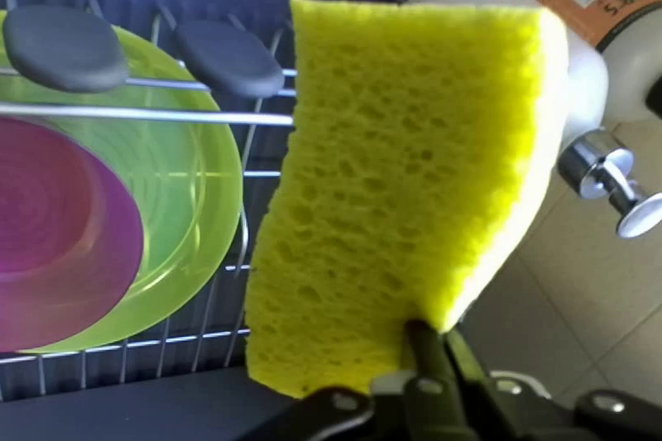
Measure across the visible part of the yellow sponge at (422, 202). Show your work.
Physical size: about 6.4 cm
Opposite edges: (281, 180), (533, 220)
Size in the image = sqrt((533 - 281)^2 + (220 - 180)^2) = 255 px
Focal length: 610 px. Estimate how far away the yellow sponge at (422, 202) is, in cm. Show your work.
Distance = focal length * physical size / size in the image = 610 * 6.4 / 255 = 15.3 cm
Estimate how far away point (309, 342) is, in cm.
17.2
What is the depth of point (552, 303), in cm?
46.2
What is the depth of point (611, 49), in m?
0.330
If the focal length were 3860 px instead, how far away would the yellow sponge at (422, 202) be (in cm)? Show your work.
Distance = focal length * physical size / size in the image = 3860 * 6.4 / 255 = 96.9 cm
